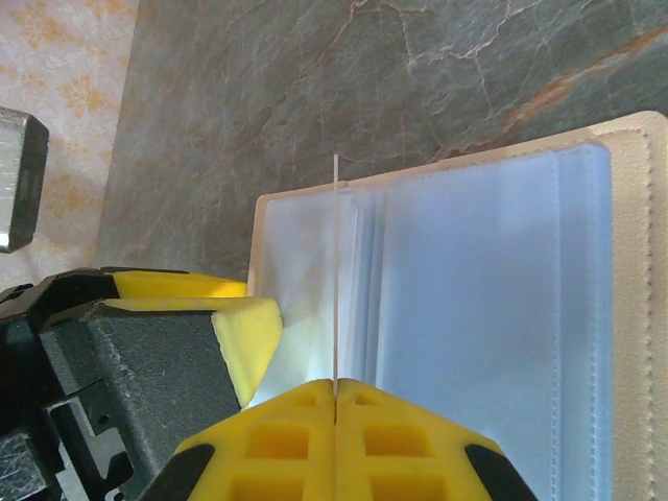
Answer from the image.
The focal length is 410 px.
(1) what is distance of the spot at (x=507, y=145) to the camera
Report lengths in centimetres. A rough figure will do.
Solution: roughly 12 centimetres
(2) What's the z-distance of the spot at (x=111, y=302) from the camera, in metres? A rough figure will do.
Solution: roughly 0.13 metres
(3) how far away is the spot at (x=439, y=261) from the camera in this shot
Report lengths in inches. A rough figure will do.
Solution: roughly 5 inches
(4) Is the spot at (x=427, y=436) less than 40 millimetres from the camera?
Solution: no
